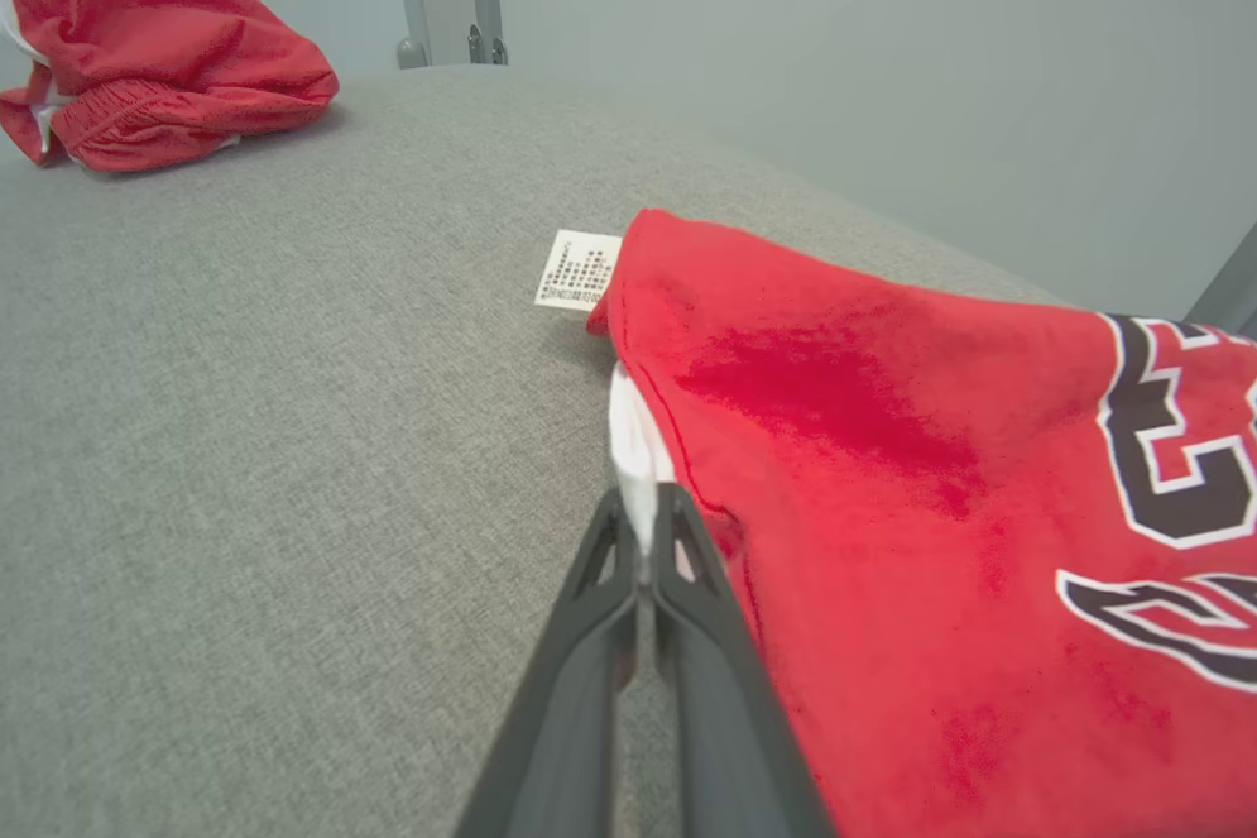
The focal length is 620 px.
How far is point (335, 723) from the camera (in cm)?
12.1
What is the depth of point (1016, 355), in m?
0.15
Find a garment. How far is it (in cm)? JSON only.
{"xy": [164, 80], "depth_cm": 28.5}
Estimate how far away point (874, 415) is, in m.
0.15
